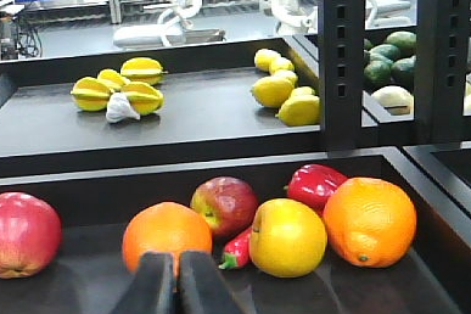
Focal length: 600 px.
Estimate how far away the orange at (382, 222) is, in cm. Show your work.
Real size ~ 9.1 cm
Endpoints: (324, 222), (415, 222)
Size in pixels = 415 - 324 = 91 px
Depth = focal length * real size / size in pixels = 600 * 9.1 / 91 = 60.0 cm
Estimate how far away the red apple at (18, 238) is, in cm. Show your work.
Real size ~ 9.3 cm
Endpoints: (18, 192), (18, 276)
Size in pixels = 276 - 192 = 84 px
Depth = focal length * real size / size in pixels = 600 * 9.3 / 84 = 66.4 cm
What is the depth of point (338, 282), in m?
0.628
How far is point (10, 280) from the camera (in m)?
0.694
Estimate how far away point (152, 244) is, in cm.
60.1
